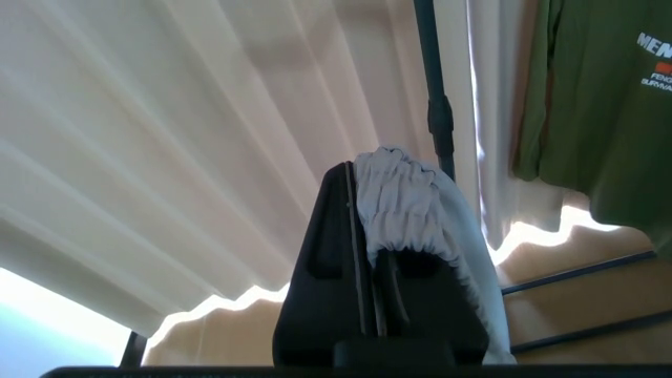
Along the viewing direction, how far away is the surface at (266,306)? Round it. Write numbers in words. one hundred thirty-six centimetres
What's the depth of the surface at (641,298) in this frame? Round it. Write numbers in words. ninety-three centimetres
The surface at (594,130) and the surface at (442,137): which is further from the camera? the surface at (594,130)
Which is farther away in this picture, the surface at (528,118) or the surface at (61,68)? the surface at (528,118)
